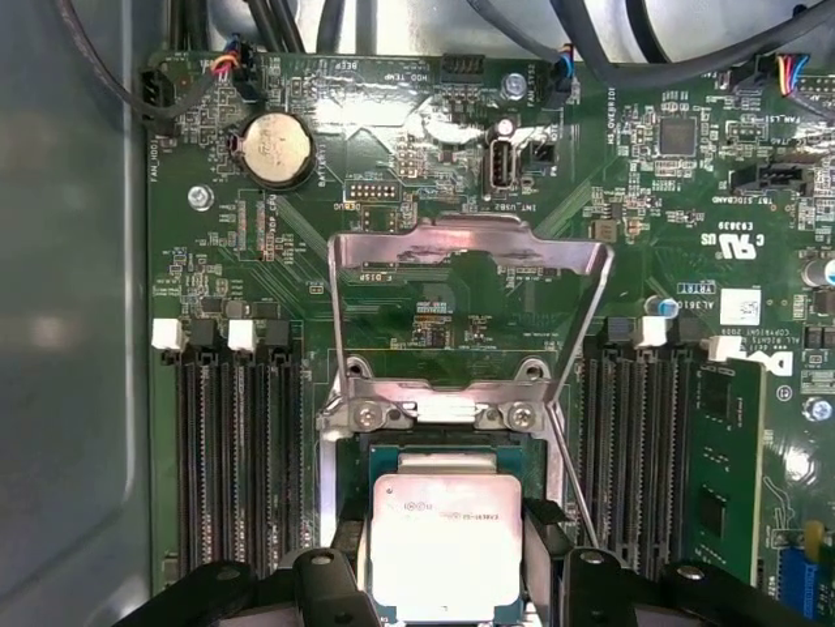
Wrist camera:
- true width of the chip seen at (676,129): 11 millimetres
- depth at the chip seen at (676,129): 161 millimetres
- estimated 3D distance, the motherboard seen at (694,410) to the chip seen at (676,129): 88 millimetres
